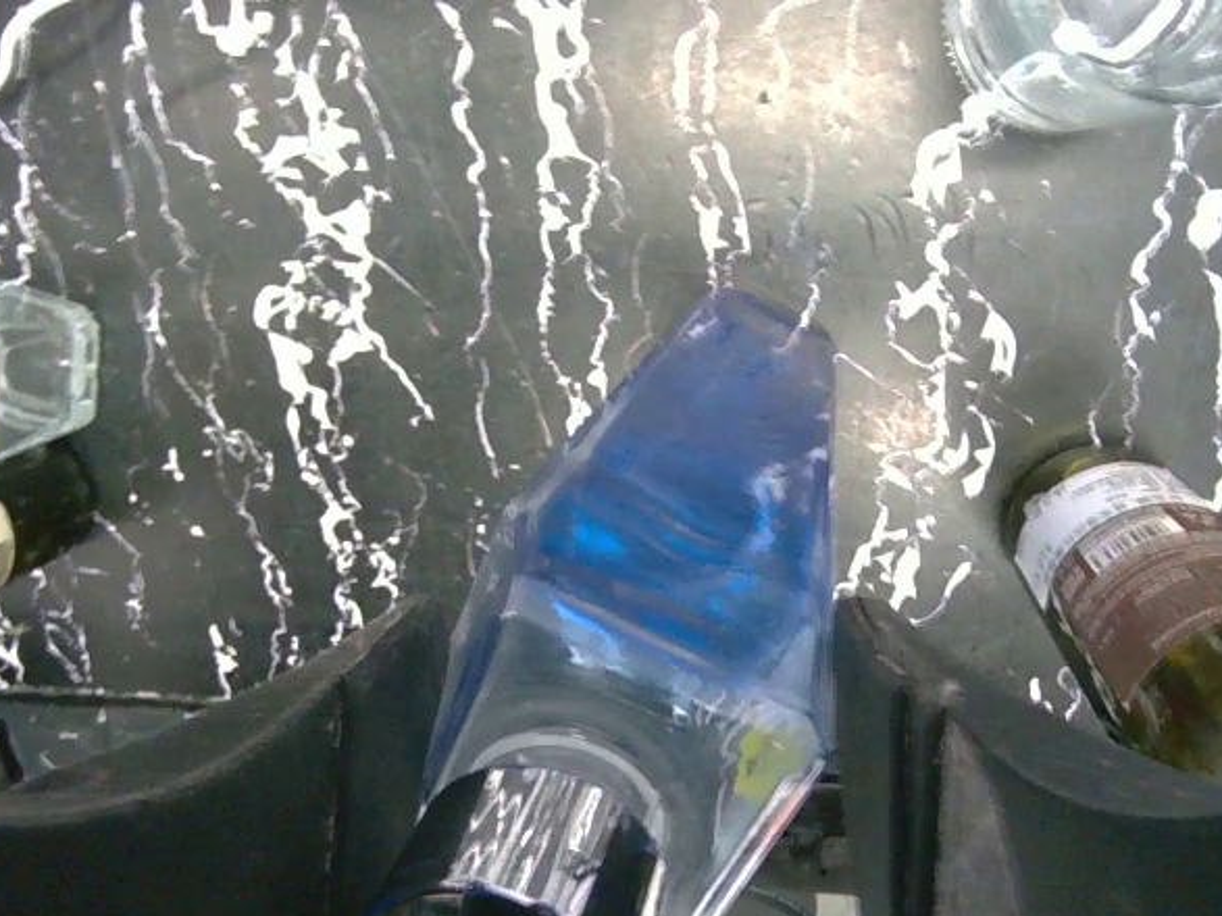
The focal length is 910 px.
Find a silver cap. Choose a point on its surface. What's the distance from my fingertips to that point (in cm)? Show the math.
Where the fingertips would meet: pixel (642, 616), depth ≈ 14.9 cm
Silver cap: pixel (515, 914), depth ≈ 9.0 cm
Forward = object depth - fingertip depth = 9.0 - 14.9 = -5.9 cm
Right of the fingertips ≈ -1.0 cm
Down from the fingertips ≈ 2.3 cm
Total distance = √(forward² + right² + down²) = √((-5.9)² + (-1.0)² + 2.3²) = 6.4 cm
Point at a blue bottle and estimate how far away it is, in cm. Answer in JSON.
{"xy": [635, 681], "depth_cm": 12.3}
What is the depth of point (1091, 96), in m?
0.262
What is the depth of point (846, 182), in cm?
35.7
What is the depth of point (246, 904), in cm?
7.6
